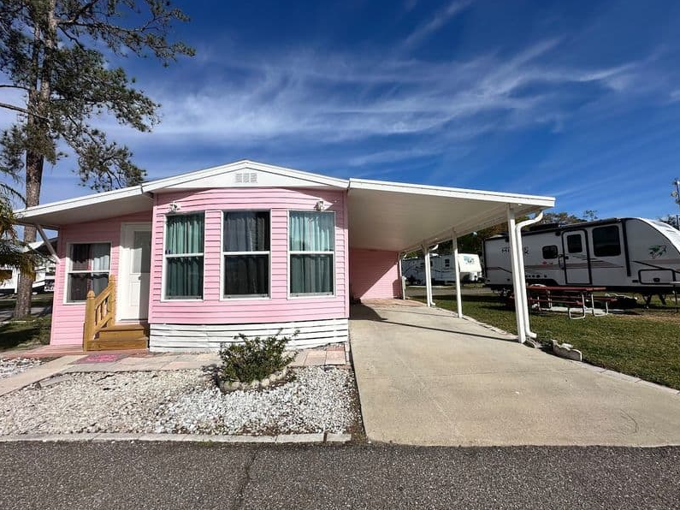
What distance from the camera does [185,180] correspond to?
589 cm

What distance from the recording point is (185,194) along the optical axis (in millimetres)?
6019

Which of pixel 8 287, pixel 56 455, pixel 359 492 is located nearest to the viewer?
pixel 359 492

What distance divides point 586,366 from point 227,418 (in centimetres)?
467

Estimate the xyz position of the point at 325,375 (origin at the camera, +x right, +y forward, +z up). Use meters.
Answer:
(-0.20, 4.44, -1.63)

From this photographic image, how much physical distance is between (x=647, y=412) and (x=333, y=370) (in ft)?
11.2

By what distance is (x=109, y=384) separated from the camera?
4.23m

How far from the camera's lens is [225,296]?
577 cm

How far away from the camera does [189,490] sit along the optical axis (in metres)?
2.12

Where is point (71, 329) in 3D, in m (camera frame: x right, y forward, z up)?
(-5.62, 6.83, -1.55)

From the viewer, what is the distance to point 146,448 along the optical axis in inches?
105

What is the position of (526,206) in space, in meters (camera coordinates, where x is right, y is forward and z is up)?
(3.46, 6.05, 0.90)

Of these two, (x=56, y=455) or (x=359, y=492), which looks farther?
(x=56, y=455)

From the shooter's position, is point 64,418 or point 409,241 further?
point 409,241

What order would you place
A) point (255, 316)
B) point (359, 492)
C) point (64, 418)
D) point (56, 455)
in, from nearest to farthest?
point (359, 492)
point (56, 455)
point (64, 418)
point (255, 316)

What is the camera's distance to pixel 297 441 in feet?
8.94

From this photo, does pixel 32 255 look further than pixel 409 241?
No

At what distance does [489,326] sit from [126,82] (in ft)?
48.1

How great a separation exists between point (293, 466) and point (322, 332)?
11.9 feet

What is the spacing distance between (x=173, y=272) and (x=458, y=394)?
5.08 m

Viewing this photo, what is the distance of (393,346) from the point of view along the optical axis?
5769 millimetres

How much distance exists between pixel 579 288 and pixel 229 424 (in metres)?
9.90

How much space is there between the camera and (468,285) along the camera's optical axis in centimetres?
2833
